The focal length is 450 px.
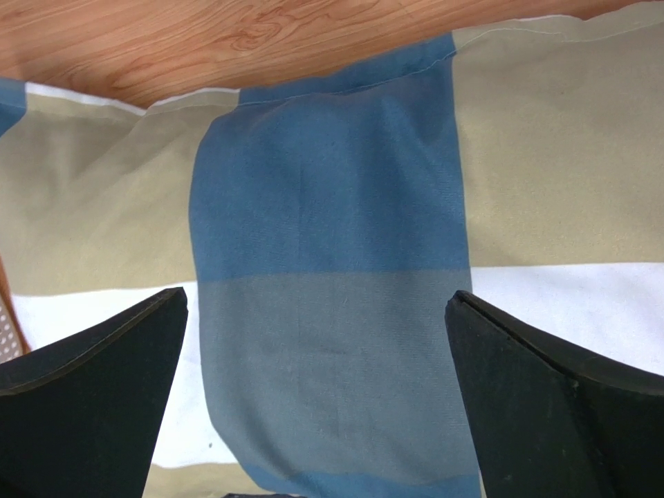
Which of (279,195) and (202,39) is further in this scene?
(202,39)

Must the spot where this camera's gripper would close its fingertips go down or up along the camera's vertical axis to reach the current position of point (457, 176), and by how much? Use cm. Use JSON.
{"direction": "up", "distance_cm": 5.6}

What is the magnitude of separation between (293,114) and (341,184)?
0.179 feet

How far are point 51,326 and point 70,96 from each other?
0.194 meters

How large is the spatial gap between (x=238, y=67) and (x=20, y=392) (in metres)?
0.366

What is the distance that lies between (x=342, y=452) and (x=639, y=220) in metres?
0.209

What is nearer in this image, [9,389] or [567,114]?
[9,389]

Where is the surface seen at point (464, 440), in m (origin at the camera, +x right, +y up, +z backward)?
(0.077, -0.112, -0.263)

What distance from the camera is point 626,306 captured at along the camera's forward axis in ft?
0.761

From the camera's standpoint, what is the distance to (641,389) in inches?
2.63

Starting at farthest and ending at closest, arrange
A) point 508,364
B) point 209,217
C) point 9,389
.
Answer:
point 209,217 > point 508,364 > point 9,389

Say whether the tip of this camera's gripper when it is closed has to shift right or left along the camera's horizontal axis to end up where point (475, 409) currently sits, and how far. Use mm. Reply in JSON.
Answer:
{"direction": "right", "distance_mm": 46}

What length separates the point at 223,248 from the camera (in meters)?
0.260

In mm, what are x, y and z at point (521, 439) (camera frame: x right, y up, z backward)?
(40, -40, -95)

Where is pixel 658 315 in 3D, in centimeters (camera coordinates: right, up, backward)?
(16.4, -3.3, -22.9)

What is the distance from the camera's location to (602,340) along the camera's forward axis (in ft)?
0.778

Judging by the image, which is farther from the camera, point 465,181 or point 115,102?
point 115,102

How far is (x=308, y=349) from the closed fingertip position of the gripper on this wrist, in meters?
0.124

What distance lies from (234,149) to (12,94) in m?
0.241

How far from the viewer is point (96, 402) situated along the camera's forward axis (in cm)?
8.9

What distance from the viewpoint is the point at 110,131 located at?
1.120 feet

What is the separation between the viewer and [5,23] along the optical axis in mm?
409

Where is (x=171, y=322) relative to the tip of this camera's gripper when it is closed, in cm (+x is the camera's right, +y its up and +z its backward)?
(-4.2, -0.6, 1.5)

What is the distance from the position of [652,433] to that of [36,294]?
345 millimetres

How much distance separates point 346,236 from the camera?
25.5cm

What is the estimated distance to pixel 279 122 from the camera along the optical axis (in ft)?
0.878

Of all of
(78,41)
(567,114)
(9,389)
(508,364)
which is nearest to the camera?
(9,389)
